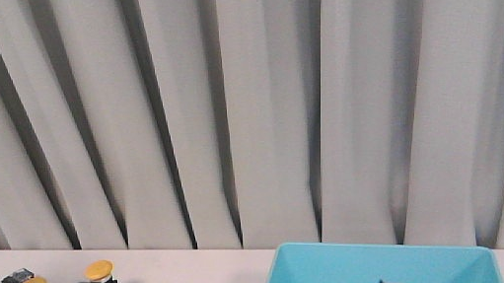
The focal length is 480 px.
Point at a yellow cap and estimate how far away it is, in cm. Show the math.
Pixel: (101, 268)
Edges: (86, 276), (113, 263)
Size in the image = √((113 - 86)² + (276 - 263)²) = 30 px
Real size ≈ 4.0 cm
Distance = focal length × real size / size in the image = 480 × 4.0 / 30 = 64.0 cm
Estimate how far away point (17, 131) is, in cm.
76.3
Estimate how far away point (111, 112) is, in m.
0.68
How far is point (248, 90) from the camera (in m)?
0.62
